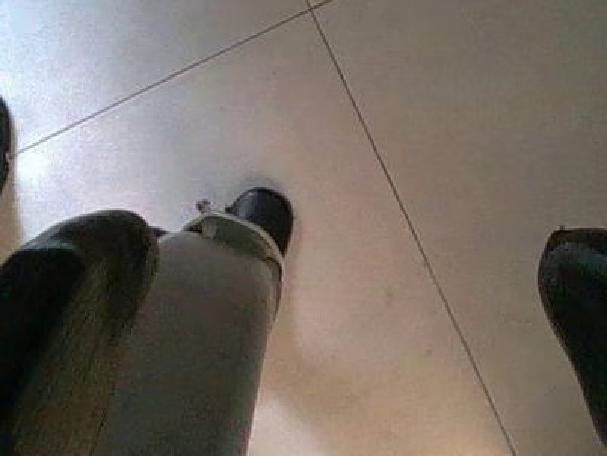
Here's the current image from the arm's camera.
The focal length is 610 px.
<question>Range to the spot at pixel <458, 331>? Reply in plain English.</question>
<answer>The camera is separated from the spot at pixel <458, 331> by 63.4 cm.</answer>
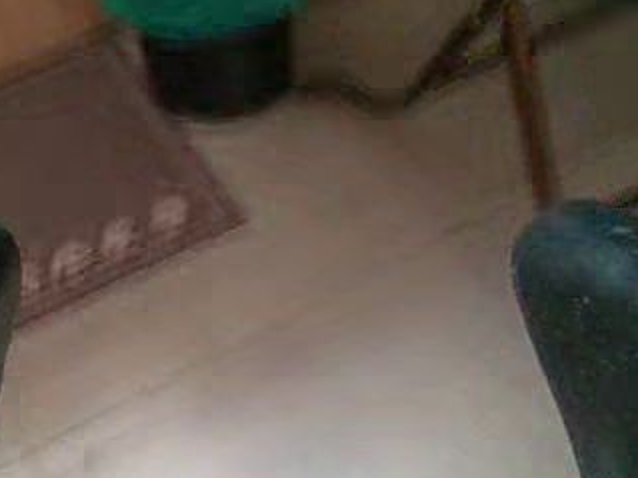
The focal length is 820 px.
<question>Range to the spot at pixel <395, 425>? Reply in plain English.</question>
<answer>The camera is separated from the spot at pixel <395, 425> by 85.1 cm.</answer>
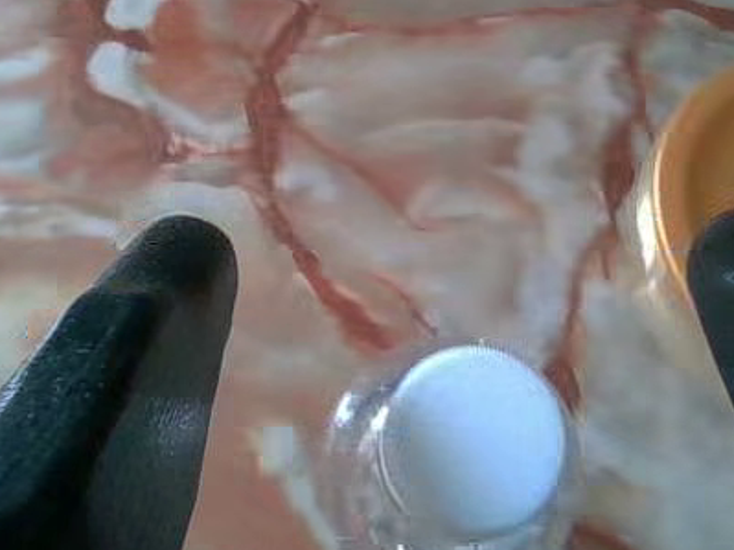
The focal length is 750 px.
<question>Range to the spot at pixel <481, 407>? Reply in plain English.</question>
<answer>The camera is separated from the spot at pixel <481, 407> by 11.9 cm.</answer>
